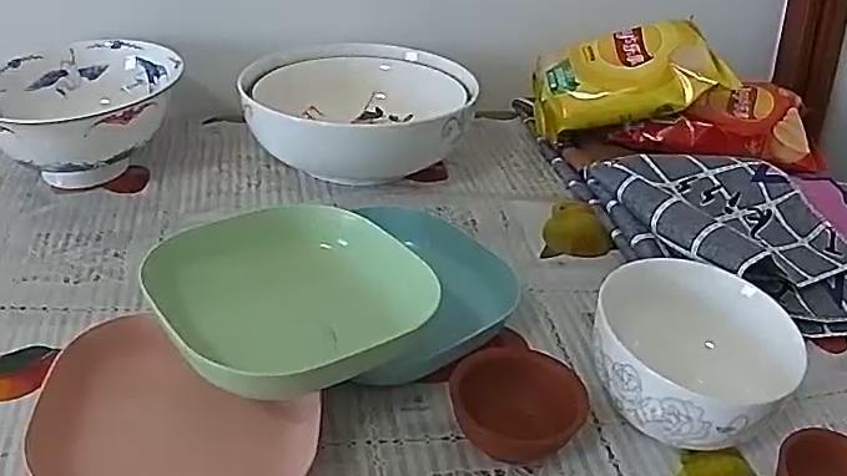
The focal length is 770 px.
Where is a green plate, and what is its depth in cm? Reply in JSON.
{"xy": [280, 299], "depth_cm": 42.9}
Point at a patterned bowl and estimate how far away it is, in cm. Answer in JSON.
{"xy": [114, 80], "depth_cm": 66.0}
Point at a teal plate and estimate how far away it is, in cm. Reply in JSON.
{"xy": [480, 293], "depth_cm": 47.1}
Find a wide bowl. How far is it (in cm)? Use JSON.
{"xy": [696, 355], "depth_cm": 40.8}
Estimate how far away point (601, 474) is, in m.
0.374
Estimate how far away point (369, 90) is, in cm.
68.5
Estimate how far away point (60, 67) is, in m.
0.651
